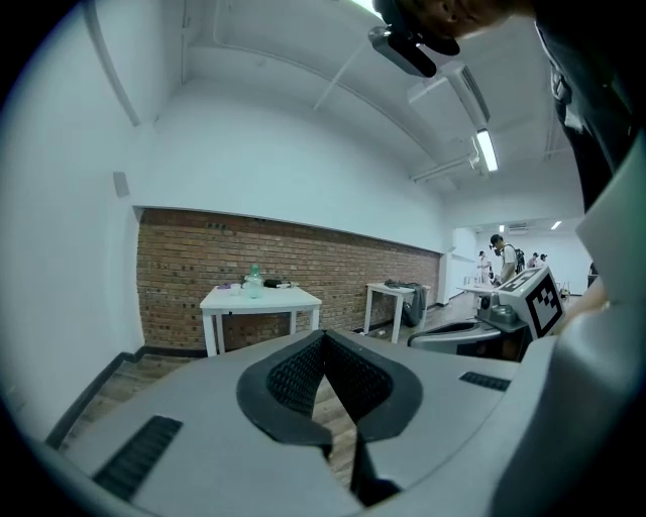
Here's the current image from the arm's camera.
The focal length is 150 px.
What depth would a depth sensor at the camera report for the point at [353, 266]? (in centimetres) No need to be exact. 205
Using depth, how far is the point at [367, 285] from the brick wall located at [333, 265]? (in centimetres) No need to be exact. 67
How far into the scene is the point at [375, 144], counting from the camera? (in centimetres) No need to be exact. 211
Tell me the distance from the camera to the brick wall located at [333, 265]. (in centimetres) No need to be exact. 190
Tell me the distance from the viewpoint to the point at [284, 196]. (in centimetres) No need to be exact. 145
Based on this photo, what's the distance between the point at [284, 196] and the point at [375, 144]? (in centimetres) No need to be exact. 191
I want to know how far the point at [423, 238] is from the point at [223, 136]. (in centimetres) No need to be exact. 357
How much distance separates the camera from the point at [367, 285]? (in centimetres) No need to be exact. 216
